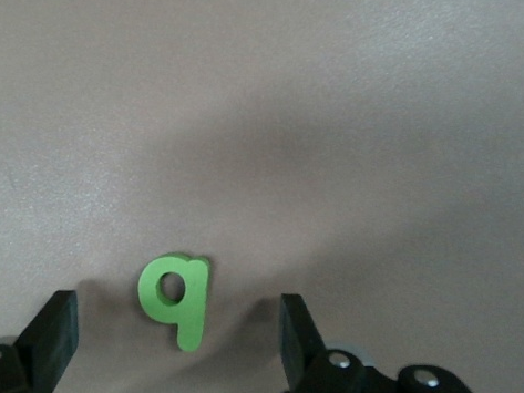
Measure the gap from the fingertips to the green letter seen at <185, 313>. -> 1.5 cm
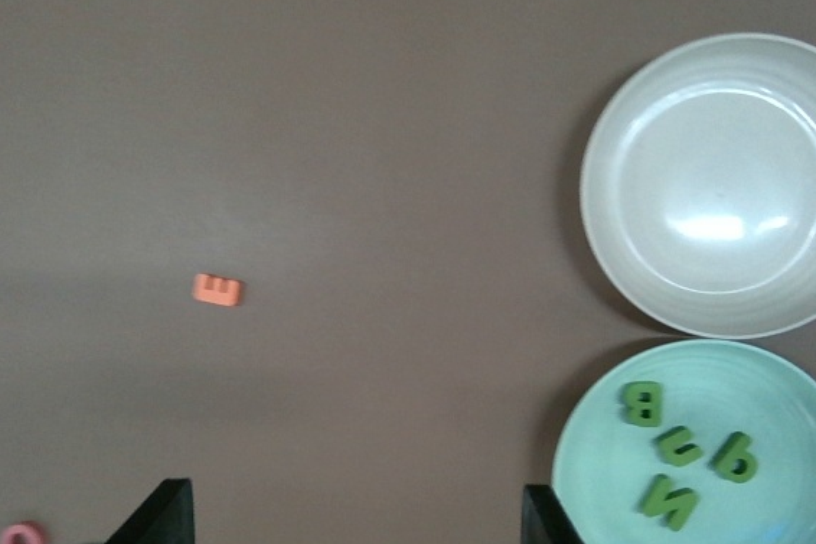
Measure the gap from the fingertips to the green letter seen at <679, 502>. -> 32.1 cm
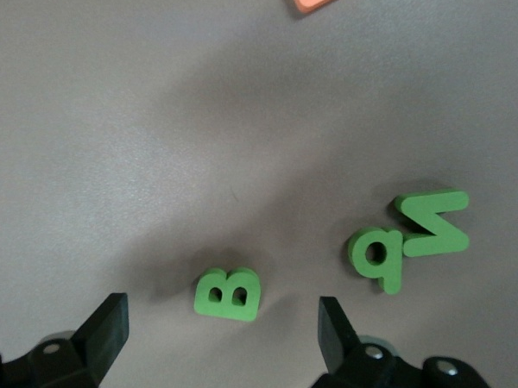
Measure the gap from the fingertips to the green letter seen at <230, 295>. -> 1.0 cm
